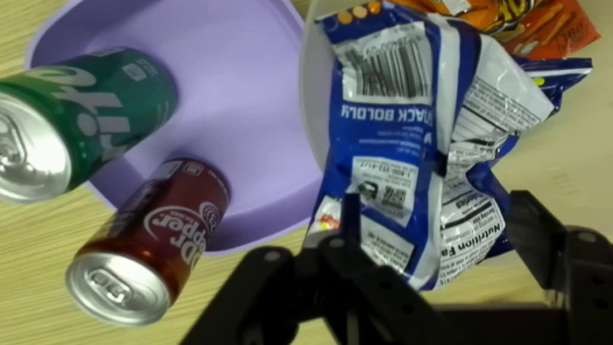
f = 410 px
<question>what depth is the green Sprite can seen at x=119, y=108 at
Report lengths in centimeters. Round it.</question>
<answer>21 cm</answer>
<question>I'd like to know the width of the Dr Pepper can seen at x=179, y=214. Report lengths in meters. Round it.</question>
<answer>0.06 m</answer>
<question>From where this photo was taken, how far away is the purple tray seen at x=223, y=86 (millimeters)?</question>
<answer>271 mm</answer>
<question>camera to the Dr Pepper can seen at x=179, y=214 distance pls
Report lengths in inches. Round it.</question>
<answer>10 in</answer>
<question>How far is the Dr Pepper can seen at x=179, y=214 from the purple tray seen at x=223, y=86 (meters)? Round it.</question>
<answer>0.09 m</answer>
